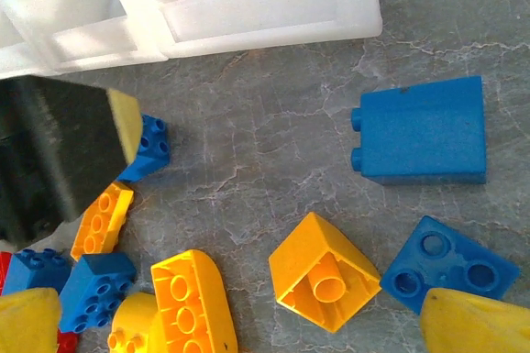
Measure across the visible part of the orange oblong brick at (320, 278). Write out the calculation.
Actual size ≈ 4.2 cm
Opposite edges: (283, 241), (355, 313)
Size in the image = √((355 - 283)² + (313 - 241)²) = 102 px
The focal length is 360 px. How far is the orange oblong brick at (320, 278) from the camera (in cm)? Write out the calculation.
Depth = focal length × actual size / size in the image = 360 × 4.2 / 102 = 14.8 cm
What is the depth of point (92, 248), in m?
0.25
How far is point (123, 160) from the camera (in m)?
0.16
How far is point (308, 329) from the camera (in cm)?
16.5
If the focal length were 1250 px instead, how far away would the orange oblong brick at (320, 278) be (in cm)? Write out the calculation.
Depth = focal length × actual size / size in the image = 1250 × 4.2 / 102 = 51.5 cm
